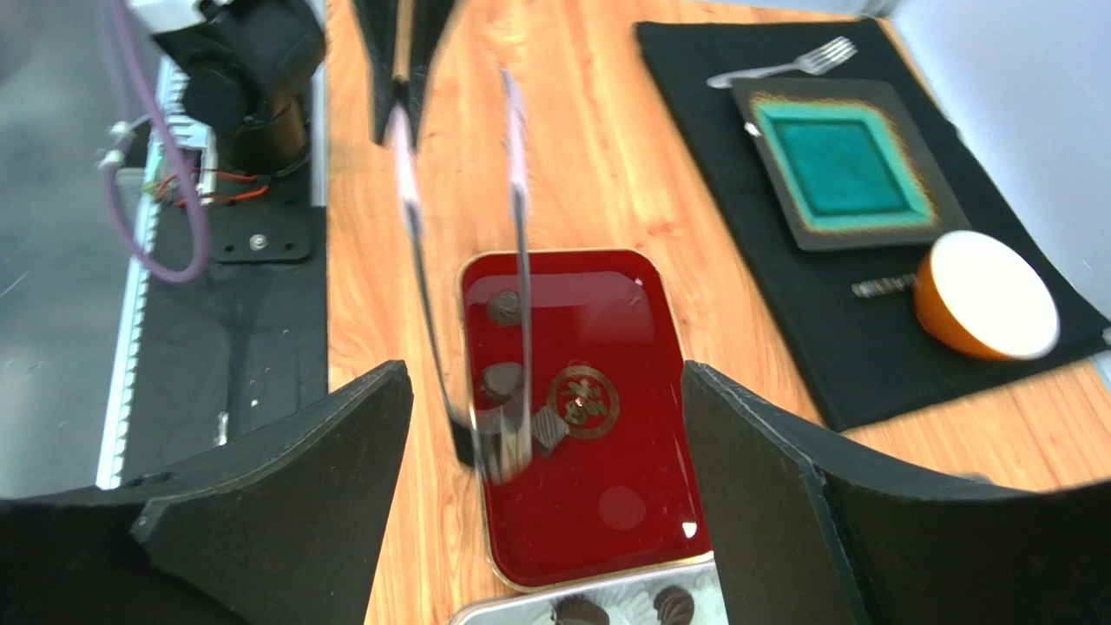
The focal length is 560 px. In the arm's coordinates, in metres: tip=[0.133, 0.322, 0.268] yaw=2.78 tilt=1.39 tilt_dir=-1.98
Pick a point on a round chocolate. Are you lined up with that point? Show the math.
Round chocolate: at (503, 306)
Spot straight below the gripper: (461, 519)
Offset right in the picture ≈ 0.019 m
Offset up in the picture ≈ 0.150 m
Picture right, in the arm's axes = (cos(yaw), sin(yaw)) = (cos(2.78), sin(2.78)) = (-0.935, 0.354)
Picture up, in the arm's axes = (-sin(yaw), cos(yaw)) = (-0.354, -0.935)
Move = offset right × picture right + offset up × picture up = 0.019 × (-0.935, 0.354) + 0.150 × (-0.354, -0.935) = (-0.071, -0.134) m
Goal = tip + move = (0.133, 0.322) + (-0.071, -0.134) = (0.062, 0.188) m
Distance to move = √((-0.071)² + (-0.134)²) = 0.152 m
Lined up (within 0.02 m)? 0.152 ≥ 0.02, so no
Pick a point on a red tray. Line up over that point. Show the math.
Red tray: at (595, 515)
Spot straight below the gripper: (461, 519)
Offset right in the picture ≈ 0.089 m
Offset up in the picture ≈ 0.005 m
Picture right, in the arm's axes = (cos(yaw), sin(yaw)) = (cos(2.78), sin(2.78)) = (-0.935, 0.354)
Picture up, in the arm's axes = (-sin(yaw), cos(yaw)) = (-0.354, -0.935)
Move = offset right × picture right + offset up × picture up = 0.089 × (-0.935, 0.354) + 0.005 × (-0.354, -0.935) = (-0.085, 0.027) m
Goal = tip + move = (0.133, 0.322) + (-0.085, 0.027) = (0.048, 0.349) m
Distance to move = √((-0.085)² + 0.027²) = 0.089 m
Lined up to begin with (within 0.02 m)? 0.089 ≥ 0.02, so no
